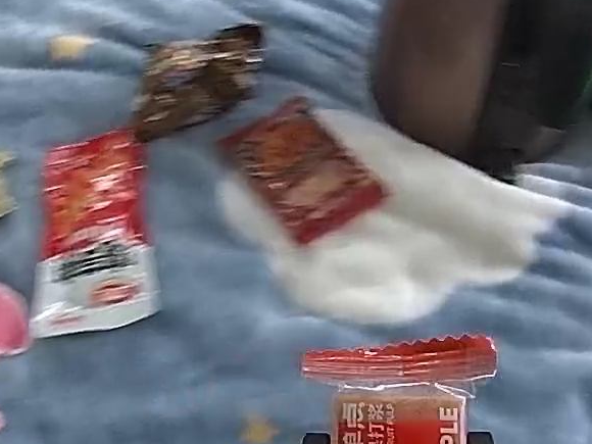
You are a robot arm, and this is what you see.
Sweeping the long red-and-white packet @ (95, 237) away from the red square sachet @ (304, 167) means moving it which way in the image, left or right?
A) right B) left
B
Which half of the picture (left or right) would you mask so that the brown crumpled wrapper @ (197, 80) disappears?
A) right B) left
B
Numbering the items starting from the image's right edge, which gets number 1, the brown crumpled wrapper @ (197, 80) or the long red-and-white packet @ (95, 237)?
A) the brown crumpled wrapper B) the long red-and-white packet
A
